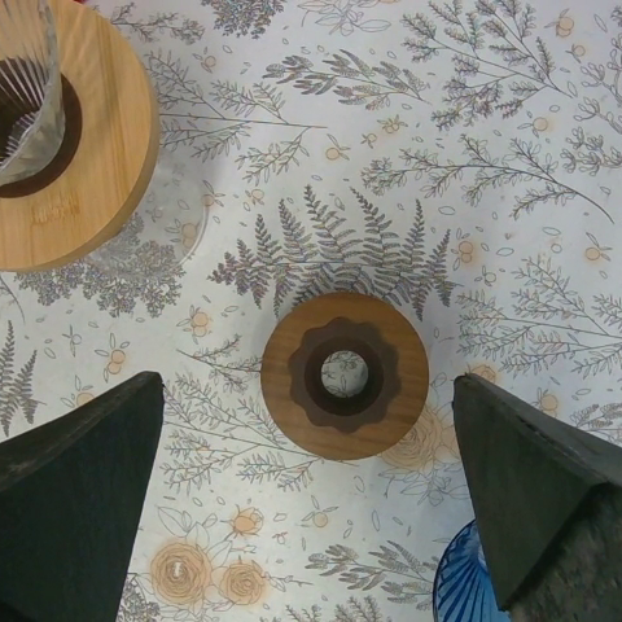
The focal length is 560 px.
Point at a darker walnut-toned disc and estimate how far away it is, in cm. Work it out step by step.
Position in the image: (351, 426)
Endpoints: (262, 376), (428, 376)
Span in pixels = 428 - 262 = 166 px
True span ~ 9.8 cm
Depth = focal length * true span / span in pixels = 560 * 9.8 / 166 = 33.1 cm
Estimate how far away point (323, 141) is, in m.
0.370
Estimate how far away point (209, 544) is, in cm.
35.9
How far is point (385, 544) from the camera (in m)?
0.349
